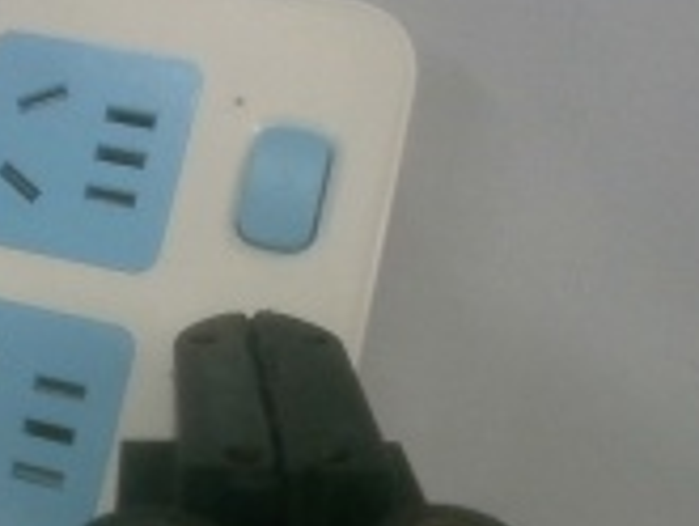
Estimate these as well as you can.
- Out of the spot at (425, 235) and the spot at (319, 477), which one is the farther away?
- The spot at (425, 235).
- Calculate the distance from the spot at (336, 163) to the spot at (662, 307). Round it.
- 7 cm.
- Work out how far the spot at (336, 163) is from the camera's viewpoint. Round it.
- 13 cm.
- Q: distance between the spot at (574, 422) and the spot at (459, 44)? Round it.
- 7 cm.
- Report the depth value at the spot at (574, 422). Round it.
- 17 cm.
